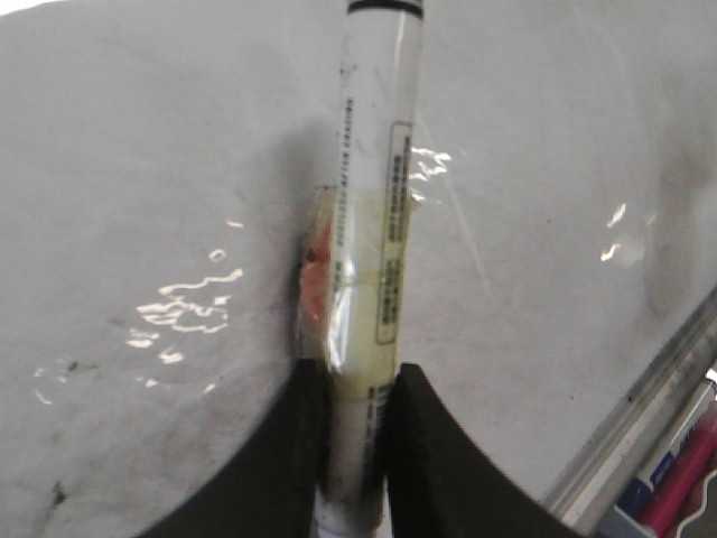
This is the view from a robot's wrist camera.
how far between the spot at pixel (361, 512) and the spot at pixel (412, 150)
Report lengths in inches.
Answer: 3.8 inches
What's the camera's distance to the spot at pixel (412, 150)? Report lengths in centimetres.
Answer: 15.9 centimetres
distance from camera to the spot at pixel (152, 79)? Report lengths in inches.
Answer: 4.7 inches
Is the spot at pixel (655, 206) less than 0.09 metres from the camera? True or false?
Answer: false
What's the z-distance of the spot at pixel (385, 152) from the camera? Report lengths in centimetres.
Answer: 10.6 centimetres
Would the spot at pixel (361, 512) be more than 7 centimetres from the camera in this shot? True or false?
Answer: true
